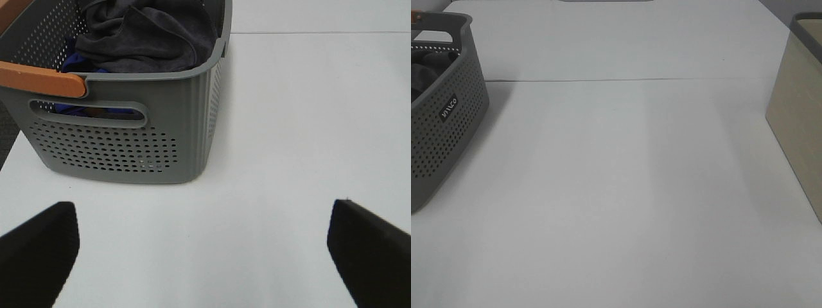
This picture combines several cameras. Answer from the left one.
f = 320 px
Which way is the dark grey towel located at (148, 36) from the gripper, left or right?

left

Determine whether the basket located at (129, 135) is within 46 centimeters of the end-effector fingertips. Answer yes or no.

yes

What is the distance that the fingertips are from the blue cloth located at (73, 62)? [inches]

17.6 inches

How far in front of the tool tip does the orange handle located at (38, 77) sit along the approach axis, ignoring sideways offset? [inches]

7.3 inches

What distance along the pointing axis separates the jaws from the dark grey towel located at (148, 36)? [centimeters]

40.3 centimeters

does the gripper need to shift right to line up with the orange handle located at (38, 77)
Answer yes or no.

no

